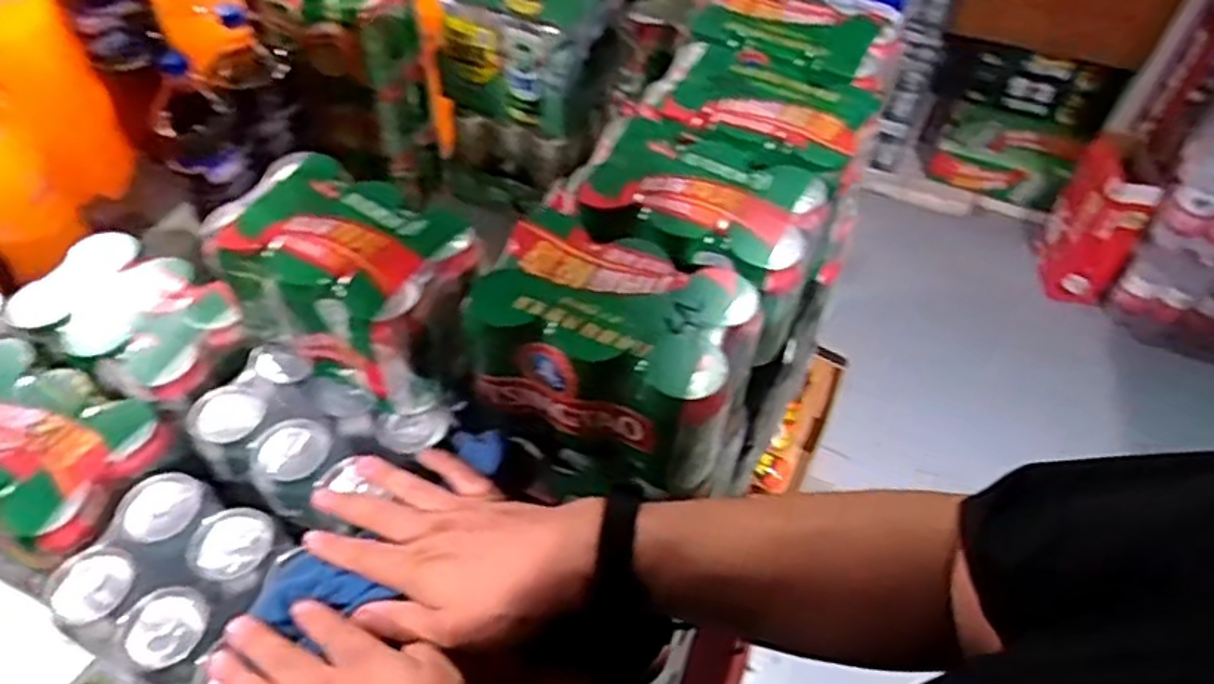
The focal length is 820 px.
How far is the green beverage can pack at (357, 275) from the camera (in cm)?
65.0
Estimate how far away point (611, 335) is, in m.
0.544
